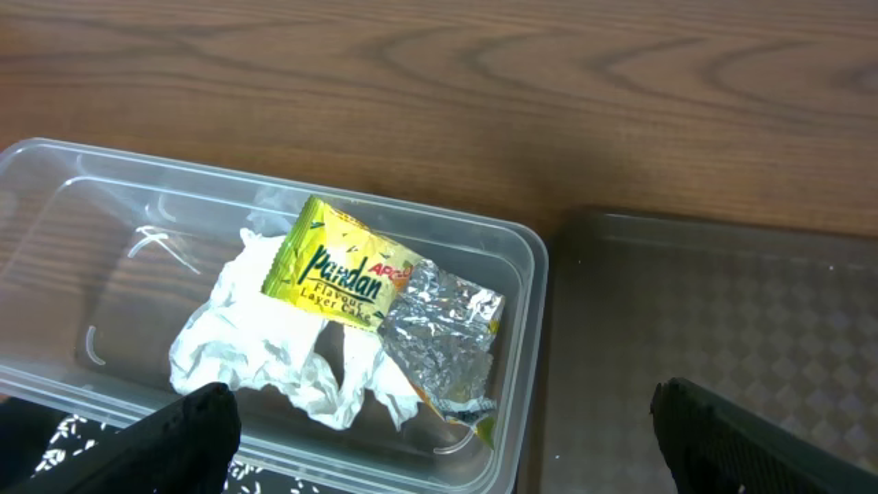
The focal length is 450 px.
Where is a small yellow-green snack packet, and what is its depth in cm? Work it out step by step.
Pixel: (339, 273)
Edge pixels: (284, 242), (391, 301)
Span in the image = √((391 - 284)² + (301 - 242)²) = 122 px
Real span ≈ 6.4 cm
Distance = focal length · real span / span in the image = 450 · 6.4 / 122 = 23.6 cm
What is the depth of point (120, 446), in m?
0.065
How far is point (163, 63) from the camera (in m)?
0.417
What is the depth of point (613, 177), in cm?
33.9
